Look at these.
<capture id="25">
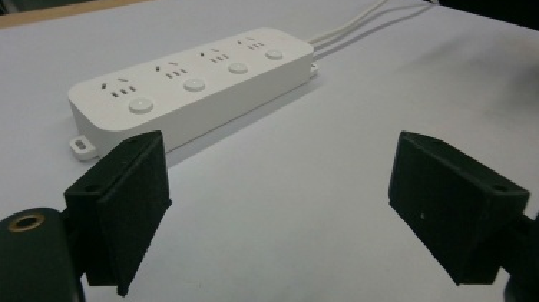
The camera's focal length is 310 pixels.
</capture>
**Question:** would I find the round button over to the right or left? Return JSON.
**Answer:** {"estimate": "left"}

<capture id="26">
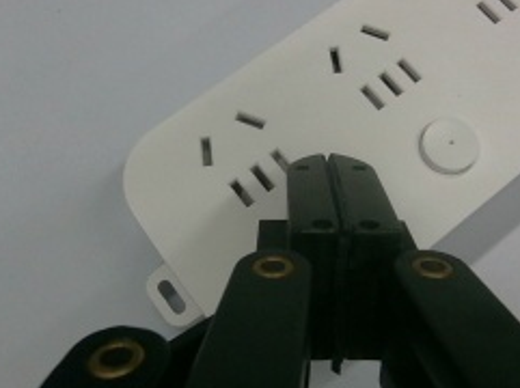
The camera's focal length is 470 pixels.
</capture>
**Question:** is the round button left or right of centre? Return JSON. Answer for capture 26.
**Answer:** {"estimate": "right"}

